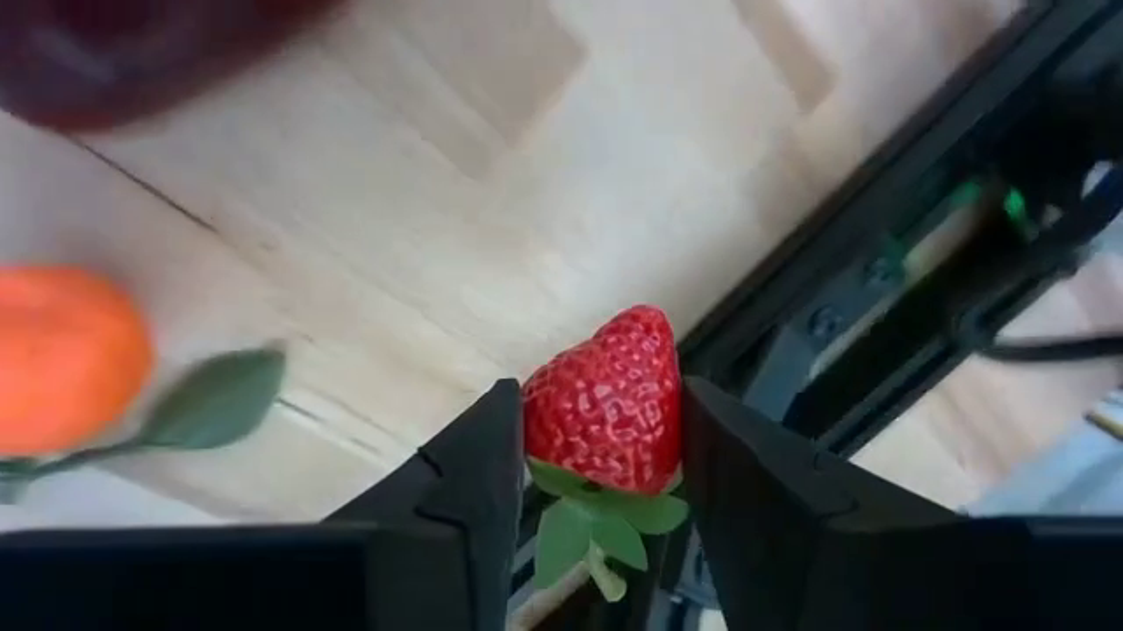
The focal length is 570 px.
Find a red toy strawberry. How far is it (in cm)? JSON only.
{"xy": [602, 421], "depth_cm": 9.8}
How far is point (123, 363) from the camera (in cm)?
12.4
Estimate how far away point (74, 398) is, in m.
0.117
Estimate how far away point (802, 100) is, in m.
0.157
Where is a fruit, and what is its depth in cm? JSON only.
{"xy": [76, 342], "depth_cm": 11.6}
